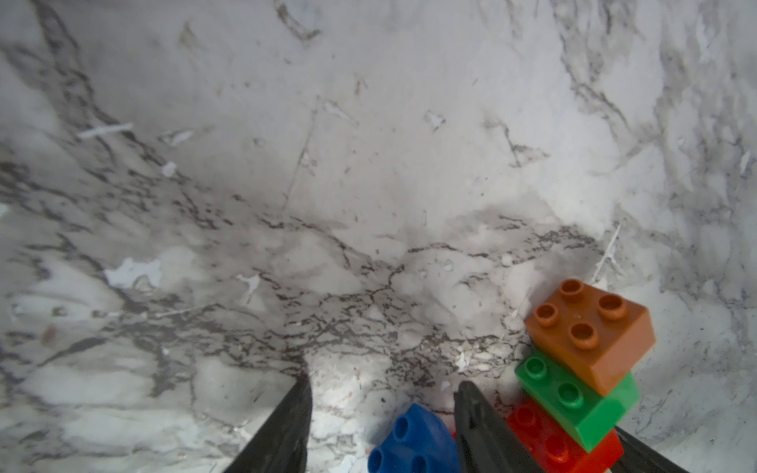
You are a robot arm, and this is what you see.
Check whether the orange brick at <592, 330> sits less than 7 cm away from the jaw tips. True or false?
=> False.
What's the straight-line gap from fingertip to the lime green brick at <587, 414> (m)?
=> Approx. 0.079 m.
